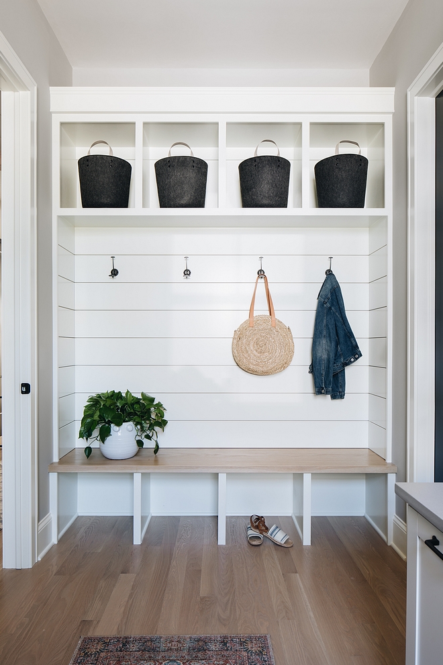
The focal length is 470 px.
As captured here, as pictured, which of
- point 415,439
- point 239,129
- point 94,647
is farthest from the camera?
point 239,129

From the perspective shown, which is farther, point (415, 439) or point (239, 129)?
point (239, 129)

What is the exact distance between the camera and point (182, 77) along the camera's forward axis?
9.32 ft

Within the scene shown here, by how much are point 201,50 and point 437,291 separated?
1.88m

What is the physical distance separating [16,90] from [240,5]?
116cm

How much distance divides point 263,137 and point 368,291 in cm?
110

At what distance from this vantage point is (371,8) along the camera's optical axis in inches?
91.7

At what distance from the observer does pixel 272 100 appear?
8.22 ft

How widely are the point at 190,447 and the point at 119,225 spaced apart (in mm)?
1394

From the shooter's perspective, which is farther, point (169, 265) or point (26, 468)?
point (169, 265)

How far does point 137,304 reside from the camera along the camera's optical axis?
112 inches

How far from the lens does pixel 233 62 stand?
2.80 metres

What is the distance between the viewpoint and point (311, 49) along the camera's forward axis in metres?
2.66

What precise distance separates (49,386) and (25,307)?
0.47m

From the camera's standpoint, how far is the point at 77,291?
2.85m

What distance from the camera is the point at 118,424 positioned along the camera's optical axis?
2508 mm

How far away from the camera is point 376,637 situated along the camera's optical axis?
1.70m

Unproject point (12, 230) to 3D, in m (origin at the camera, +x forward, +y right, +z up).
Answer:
(2.19, -0.98, 0.47)

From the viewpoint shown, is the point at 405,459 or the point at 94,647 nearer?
the point at 94,647

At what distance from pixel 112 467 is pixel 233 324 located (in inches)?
41.8

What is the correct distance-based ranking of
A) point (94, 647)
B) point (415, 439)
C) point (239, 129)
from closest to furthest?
point (94, 647) → point (415, 439) → point (239, 129)

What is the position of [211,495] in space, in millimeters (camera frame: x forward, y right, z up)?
(2855, -63, -993)

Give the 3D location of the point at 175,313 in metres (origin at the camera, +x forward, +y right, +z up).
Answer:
(2.84, -0.28, 0.12)
